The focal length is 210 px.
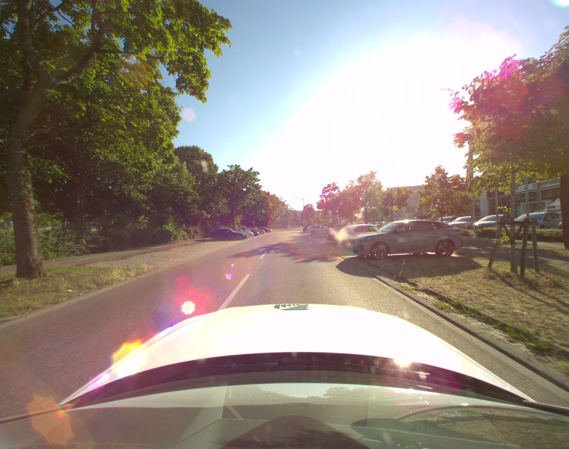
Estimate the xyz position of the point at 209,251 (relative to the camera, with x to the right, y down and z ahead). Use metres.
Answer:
(-5.63, 1.96, 15.16)

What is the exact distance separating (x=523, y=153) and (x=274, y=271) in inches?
287

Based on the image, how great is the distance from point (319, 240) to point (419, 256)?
1244cm

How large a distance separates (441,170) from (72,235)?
28.8 metres

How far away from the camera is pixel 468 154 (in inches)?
248

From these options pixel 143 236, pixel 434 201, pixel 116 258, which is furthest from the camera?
pixel 434 201

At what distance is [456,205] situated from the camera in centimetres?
1893

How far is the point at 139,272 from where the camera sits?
303 inches

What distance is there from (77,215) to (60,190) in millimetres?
13356

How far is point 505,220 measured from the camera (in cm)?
531

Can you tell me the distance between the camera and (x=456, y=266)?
21.4ft

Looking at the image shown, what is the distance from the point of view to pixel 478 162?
5.01m

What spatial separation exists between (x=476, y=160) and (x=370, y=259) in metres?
5.02

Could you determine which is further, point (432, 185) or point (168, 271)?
point (432, 185)

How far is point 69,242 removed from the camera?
11.9 metres

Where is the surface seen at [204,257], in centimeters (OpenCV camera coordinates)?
(-448, 184, 1142)

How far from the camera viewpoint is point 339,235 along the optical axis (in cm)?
1401

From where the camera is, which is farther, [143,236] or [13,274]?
[143,236]

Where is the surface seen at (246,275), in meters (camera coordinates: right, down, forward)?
(-1.32, 1.62, 6.66)

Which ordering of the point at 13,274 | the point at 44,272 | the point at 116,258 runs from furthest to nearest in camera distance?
the point at 116,258, the point at 13,274, the point at 44,272

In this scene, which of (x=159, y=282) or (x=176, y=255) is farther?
(x=176, y=255)

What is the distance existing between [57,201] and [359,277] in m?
31.3

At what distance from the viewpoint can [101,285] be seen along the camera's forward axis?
244 inches
